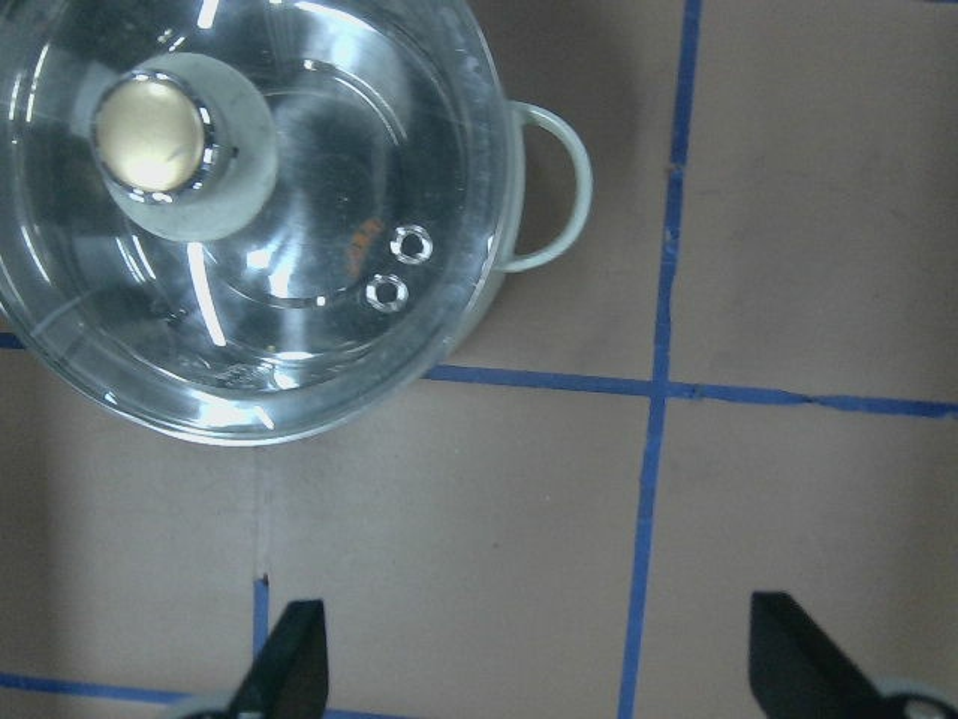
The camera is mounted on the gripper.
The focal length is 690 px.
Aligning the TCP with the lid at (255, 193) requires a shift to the left.
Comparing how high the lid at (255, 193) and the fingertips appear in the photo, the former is higher.
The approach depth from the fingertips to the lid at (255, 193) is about 112 millimetres.
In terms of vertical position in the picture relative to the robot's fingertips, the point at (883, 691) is further down.
